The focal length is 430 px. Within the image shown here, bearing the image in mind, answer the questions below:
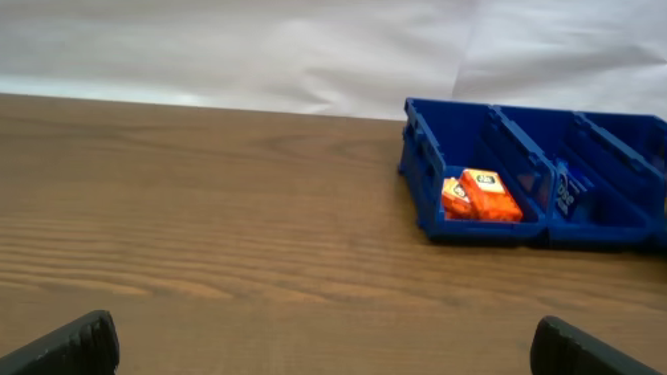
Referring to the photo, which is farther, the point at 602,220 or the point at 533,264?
the point at 602,220

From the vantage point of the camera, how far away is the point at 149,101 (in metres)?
0.581

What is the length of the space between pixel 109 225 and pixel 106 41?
29.5 cm

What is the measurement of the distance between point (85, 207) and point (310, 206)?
0.692ft

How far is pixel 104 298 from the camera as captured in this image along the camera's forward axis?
0.997 feet

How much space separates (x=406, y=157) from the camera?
46.5 cm

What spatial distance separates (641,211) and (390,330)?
262 mm

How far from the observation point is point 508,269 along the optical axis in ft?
1.237

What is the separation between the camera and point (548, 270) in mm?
383

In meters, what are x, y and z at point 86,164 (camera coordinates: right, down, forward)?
(-0.263, -0.024, 0.446)

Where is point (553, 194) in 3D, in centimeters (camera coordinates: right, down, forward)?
(18.4, 0.5, 36.6)

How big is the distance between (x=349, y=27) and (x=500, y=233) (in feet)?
1.019

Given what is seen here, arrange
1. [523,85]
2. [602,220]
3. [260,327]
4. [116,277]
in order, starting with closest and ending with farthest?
1. [260,327]
2. [116,277]
3. [602,220]
4. [523,85]

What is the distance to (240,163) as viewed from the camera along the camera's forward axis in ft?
1.581

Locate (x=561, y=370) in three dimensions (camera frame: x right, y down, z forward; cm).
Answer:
(4.3, 3.4, 8.3)

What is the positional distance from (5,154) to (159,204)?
0.661 feet

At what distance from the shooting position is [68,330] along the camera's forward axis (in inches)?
3.29

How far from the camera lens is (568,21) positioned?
54.2 cm

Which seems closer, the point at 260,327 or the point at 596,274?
the point at 260,327

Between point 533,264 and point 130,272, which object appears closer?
point 130,272

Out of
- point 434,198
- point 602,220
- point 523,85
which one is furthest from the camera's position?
point 523,85

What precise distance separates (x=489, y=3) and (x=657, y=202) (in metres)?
0.291

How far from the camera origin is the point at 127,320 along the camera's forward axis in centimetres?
29.1
